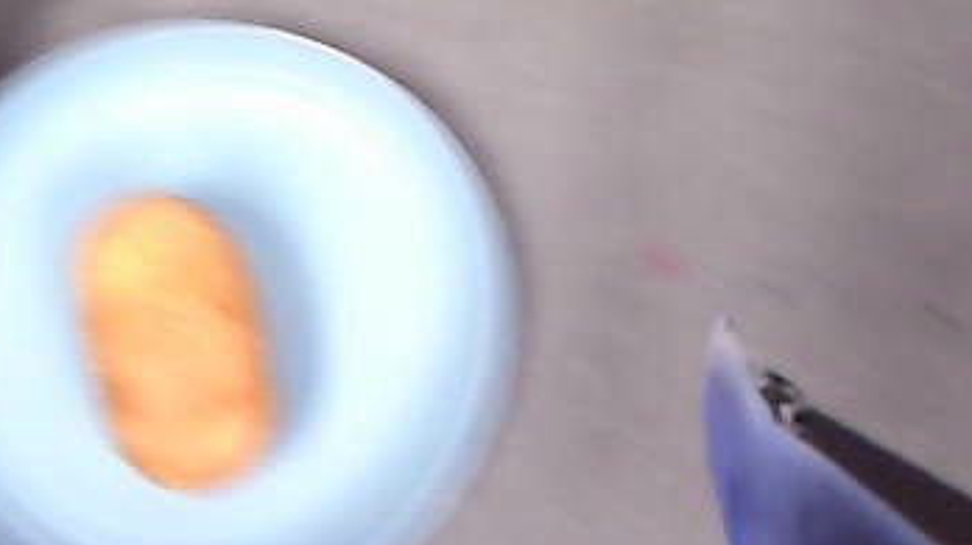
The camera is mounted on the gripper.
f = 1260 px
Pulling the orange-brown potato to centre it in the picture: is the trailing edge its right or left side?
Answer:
left
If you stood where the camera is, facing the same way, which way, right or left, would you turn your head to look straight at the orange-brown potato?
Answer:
left
